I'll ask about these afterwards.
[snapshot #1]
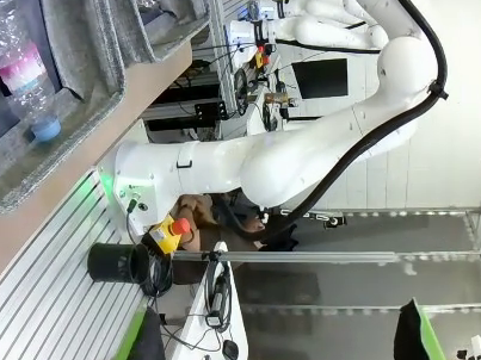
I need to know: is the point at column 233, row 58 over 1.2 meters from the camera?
yes
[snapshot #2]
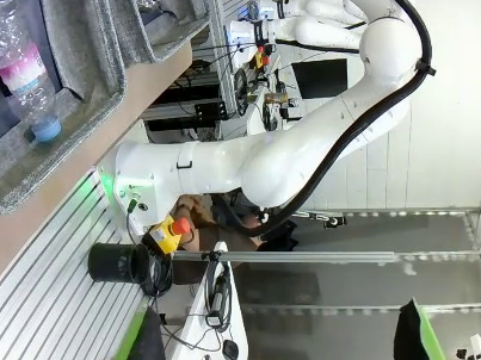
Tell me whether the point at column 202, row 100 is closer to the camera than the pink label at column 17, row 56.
no
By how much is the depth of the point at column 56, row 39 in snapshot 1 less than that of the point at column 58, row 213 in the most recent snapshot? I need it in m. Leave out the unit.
0.24
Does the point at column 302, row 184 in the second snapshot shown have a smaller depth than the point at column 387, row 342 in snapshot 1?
yes
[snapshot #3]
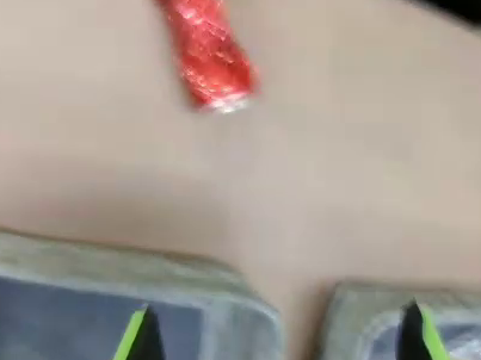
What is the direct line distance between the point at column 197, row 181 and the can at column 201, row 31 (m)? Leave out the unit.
0.12
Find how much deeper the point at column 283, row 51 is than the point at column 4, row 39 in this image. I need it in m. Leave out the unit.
0.06
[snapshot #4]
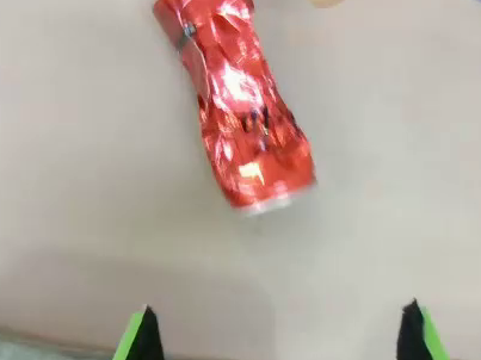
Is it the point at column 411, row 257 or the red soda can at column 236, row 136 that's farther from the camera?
point at column 411, row 257
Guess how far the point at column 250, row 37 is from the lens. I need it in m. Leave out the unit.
0.21
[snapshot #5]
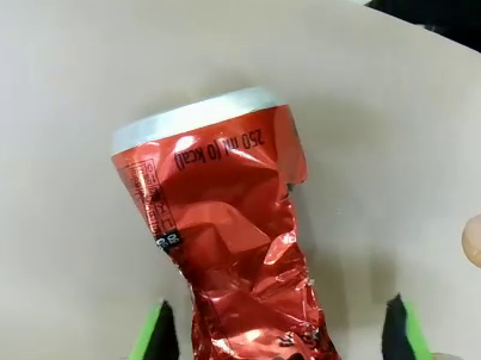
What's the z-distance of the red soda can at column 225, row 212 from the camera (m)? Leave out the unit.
0.10
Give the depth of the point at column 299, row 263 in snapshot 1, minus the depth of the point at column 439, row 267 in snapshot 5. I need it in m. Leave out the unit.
3.56
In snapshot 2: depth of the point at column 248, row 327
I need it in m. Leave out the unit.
3.25
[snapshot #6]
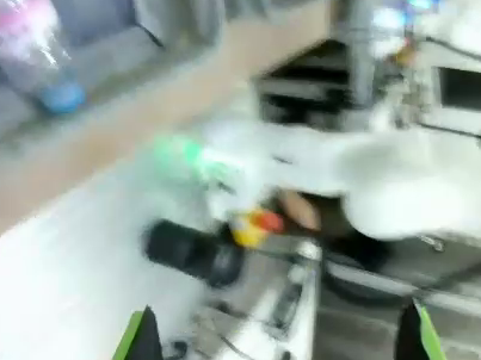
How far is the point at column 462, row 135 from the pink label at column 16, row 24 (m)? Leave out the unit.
3.35
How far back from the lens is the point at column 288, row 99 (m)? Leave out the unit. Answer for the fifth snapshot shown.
0.14
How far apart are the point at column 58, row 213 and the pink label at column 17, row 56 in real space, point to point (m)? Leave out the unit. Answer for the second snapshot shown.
0.41
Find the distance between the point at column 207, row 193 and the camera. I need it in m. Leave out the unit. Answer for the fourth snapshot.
0.26
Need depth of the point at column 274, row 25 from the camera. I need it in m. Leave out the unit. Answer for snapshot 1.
1.99
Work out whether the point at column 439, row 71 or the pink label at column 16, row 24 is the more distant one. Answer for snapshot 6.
point at column 439, row 71
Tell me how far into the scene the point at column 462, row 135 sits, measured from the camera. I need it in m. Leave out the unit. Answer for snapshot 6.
3.03
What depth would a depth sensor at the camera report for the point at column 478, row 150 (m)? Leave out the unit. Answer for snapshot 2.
3.42
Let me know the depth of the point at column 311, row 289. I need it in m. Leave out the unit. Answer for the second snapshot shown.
3.45
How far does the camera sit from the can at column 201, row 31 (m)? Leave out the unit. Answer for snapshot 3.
0.32
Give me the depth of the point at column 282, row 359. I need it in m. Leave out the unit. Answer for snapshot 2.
2.97
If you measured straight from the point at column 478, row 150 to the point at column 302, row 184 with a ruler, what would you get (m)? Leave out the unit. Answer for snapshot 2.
3.29
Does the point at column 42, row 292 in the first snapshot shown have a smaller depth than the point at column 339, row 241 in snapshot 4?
no
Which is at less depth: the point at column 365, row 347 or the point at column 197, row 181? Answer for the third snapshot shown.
point at column 365, row 347
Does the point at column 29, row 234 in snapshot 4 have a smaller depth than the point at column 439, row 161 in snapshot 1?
yes
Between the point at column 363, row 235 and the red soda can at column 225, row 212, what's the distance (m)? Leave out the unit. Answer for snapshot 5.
0.07
